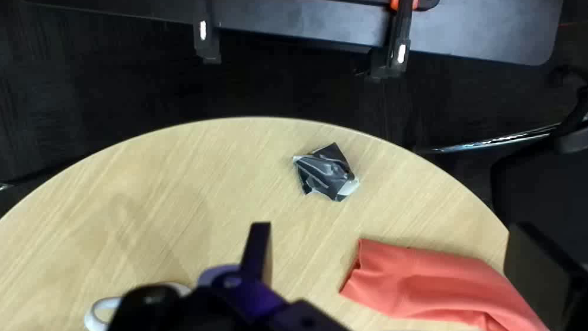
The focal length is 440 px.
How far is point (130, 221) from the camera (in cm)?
54.8
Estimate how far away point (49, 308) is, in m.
0.561
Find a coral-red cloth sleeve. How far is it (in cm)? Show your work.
Pixel: (427, 283)
Endpoints: (445, 321), (459, 255)
Span in pixels = √((459 − 445)² + (321 − 255)²) = 67 px
Actual span ≈ 9.3 cm
Distance from the camera = focal length × actual span / span in pixels = 440 × 9.3 / 67 = 61.1 cm
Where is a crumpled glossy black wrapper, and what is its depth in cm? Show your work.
Pixel: (329, 173)
Endpoints: (317, 149), (337, 201)
Span in pixels = √((337 − 317)² + (201 − 149)²) = 56 px
Actual span ≈ 7.0 cm
Distance from the camera = focal length × actual span / span in pixels = 440 × 7.0 / 56 = 55.0 cm
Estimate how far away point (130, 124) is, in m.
1.290
